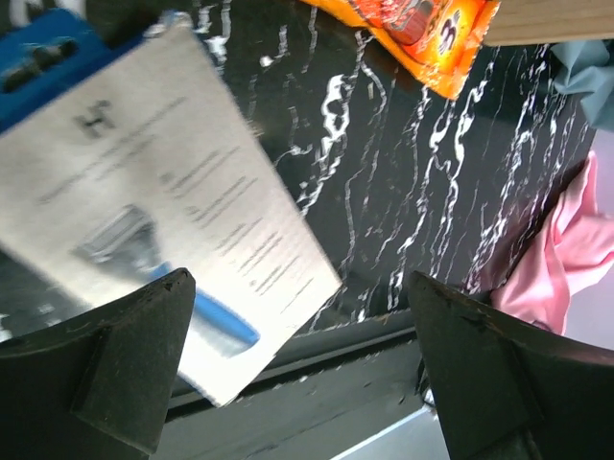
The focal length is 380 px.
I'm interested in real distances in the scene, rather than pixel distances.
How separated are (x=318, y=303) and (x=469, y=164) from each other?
9.53 inches

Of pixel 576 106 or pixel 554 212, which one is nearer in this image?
pixel 576 106

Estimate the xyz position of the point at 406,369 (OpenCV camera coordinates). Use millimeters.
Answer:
(115, 160, 439)

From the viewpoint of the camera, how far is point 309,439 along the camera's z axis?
0.355 m

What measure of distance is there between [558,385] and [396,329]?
36.8 centimetres

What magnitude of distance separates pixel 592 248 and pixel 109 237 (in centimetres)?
65.6

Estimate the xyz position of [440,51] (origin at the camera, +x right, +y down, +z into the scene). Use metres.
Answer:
(0.096, -0.132, 0.269)

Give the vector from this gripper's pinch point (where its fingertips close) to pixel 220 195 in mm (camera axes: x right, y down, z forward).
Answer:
(-42, -38, 37)

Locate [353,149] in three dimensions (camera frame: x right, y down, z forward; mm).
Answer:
(34, -64, 281)

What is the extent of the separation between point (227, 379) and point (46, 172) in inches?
6.01

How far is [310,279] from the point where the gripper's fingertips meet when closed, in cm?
9.7

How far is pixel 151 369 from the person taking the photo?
10.7 cm

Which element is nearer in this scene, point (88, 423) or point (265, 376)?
point (88, 423)

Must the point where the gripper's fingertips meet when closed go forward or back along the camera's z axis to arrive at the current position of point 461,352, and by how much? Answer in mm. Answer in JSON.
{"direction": "back", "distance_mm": 48}

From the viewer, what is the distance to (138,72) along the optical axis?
0.148m

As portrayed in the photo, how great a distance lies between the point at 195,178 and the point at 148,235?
0.034 m

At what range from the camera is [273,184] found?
0.204m

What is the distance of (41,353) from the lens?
0.220 feet

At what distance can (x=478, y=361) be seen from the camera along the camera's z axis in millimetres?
92

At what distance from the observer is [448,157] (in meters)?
0.363

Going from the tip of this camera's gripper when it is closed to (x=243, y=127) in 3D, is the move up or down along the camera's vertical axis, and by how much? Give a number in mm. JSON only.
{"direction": "up", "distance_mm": 71}

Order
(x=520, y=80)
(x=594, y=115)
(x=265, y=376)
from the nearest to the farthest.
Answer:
1. (x=265, y=376)
2. (x=520, y=80)
3. (x=594, y=115)

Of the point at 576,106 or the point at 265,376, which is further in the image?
the point at 576,106

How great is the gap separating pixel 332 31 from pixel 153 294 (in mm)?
204

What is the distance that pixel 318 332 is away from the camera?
1.060 ft

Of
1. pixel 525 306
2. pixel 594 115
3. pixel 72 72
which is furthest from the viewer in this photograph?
pixel 525 306

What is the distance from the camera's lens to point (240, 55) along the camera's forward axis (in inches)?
8.12
